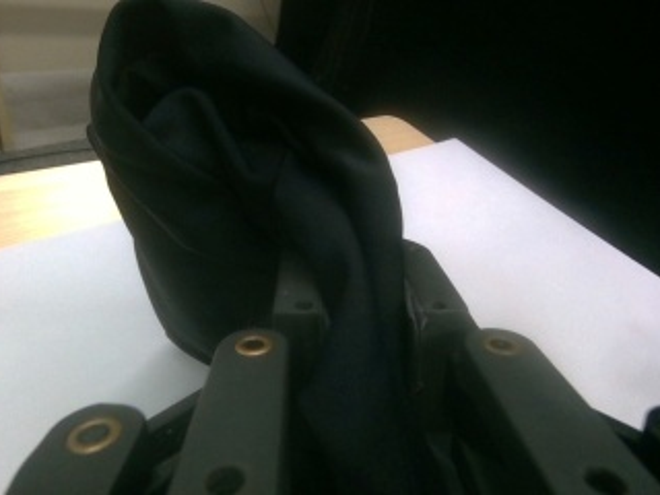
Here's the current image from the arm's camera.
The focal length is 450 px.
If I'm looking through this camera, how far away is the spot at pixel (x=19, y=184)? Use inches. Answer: 13.0 inches
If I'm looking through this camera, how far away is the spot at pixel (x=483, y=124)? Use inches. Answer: 41.0 inches
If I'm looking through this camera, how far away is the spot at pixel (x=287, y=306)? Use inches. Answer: 3.1 inches
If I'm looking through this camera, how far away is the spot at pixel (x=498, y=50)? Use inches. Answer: 39.0 inches
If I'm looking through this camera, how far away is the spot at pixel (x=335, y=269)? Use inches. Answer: 3.4 inches
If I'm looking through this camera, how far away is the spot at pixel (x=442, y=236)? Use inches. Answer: 16.8 inches
